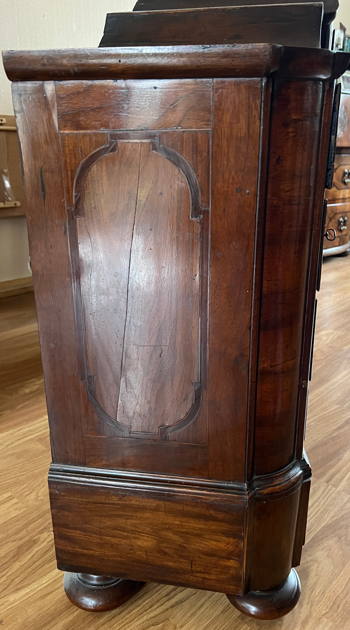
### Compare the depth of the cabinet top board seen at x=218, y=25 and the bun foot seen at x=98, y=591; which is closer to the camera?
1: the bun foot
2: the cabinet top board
2

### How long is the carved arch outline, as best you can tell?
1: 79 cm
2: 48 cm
2

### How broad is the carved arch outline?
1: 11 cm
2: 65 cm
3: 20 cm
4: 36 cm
3

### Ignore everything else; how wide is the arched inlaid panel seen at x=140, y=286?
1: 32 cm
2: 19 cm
2

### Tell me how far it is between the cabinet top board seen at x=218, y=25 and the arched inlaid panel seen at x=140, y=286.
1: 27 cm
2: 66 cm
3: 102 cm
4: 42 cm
4

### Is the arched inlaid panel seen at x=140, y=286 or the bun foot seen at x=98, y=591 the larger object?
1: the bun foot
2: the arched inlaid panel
2

